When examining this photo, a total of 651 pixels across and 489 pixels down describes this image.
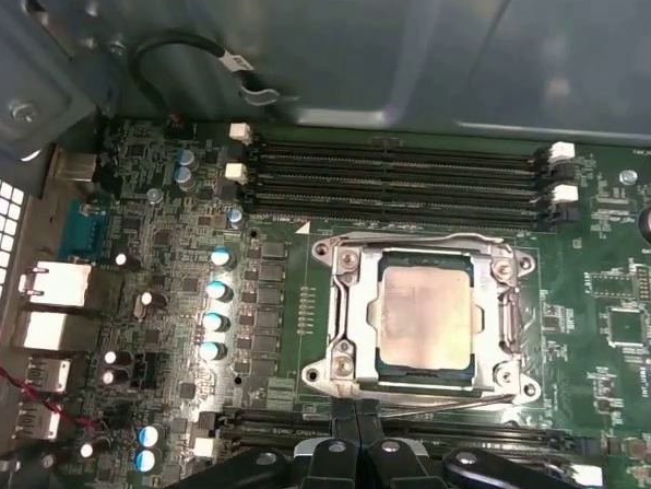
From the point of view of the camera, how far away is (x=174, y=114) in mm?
201

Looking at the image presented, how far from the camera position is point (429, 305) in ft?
0.612

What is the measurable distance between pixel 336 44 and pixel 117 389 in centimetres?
16.9

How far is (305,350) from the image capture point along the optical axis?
7.45 inches

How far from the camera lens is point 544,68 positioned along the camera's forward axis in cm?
16.6

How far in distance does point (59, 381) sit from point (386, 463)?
140 mm

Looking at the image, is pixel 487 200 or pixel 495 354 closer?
pixel 495 354

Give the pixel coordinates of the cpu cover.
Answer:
(351, 313)

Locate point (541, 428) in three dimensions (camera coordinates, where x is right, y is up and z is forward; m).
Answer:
(0.092, -0.078, 0.181)

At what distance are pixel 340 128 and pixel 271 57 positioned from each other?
5.5 cm

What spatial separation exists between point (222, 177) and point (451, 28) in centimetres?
11.0

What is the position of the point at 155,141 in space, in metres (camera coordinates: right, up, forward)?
(-0.084, 0.051, 0.215)

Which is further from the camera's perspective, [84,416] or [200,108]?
[200,108]

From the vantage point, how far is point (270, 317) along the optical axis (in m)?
0.186

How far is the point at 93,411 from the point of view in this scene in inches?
7.18

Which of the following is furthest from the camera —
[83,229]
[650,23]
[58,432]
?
[83,229]

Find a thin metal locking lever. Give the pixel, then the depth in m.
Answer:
(476, 403), 0.182 m

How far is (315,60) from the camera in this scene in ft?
0.576

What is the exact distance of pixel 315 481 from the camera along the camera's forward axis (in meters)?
0.092
